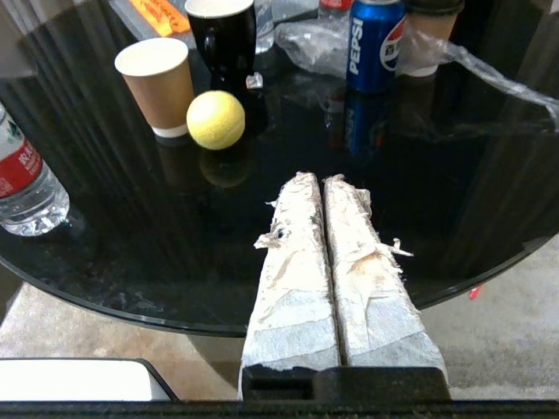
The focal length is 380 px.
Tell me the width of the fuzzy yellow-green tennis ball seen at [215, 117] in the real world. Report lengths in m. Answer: Approximately 0.064 m.
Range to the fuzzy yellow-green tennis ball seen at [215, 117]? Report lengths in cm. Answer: Approximately 41.0 cm.
